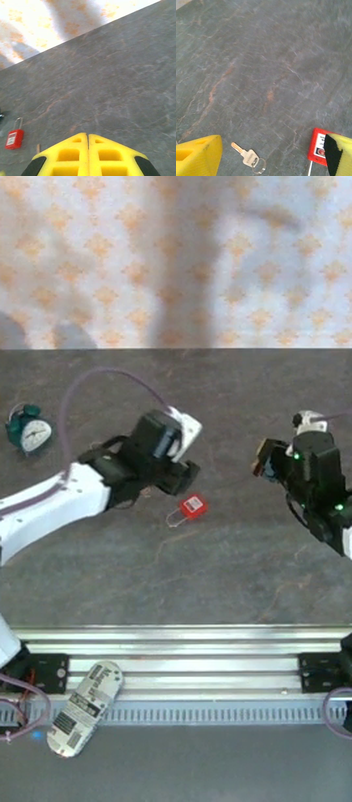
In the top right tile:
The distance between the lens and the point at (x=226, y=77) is 11.2 inches.
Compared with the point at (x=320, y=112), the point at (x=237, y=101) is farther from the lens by 1.4 inches.
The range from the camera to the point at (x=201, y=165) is 2.9 inches.
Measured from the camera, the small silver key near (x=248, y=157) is 8.9 inches away.
